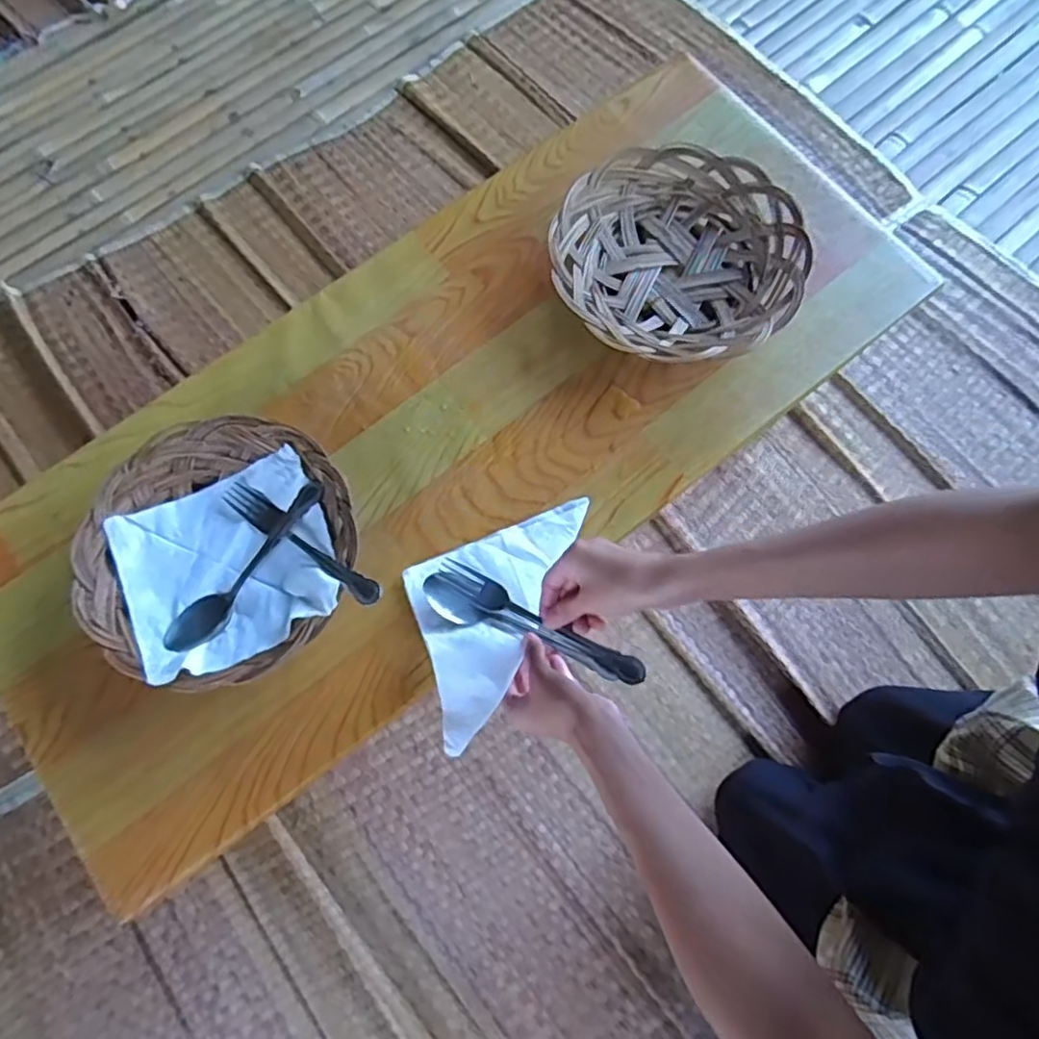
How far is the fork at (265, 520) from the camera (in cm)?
57.0
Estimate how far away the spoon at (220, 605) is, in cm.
56.8
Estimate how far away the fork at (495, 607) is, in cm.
53.9
